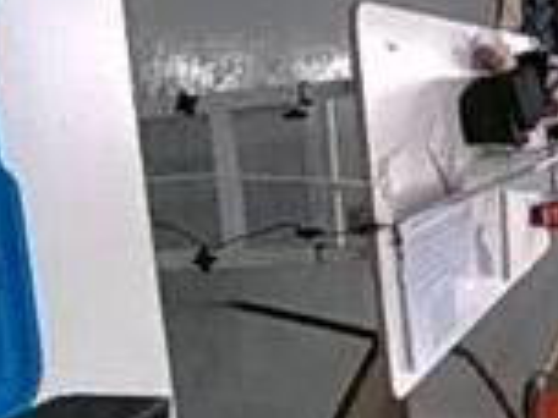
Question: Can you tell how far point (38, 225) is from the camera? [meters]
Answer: approx. 0.55 metres

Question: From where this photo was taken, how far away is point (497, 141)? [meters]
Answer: approx. 1.52 metres

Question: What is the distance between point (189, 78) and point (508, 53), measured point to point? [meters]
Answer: approx. 0.79 metres

